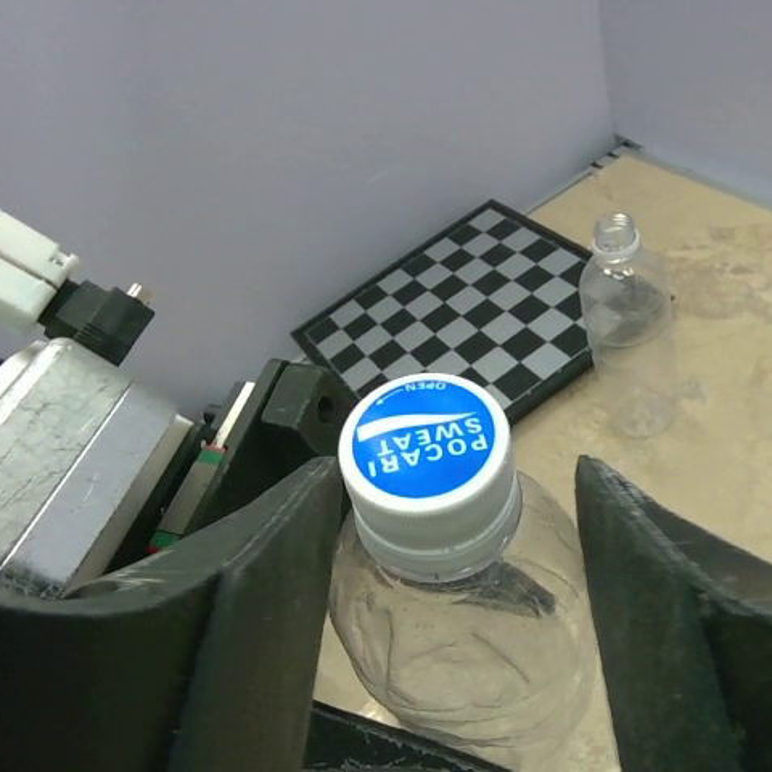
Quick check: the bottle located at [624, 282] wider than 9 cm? no
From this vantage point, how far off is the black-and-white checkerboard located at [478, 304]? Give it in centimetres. about 70 cm
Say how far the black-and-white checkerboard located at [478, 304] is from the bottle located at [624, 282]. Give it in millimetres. about 279 mm
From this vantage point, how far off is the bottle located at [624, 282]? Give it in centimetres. about 43 cm
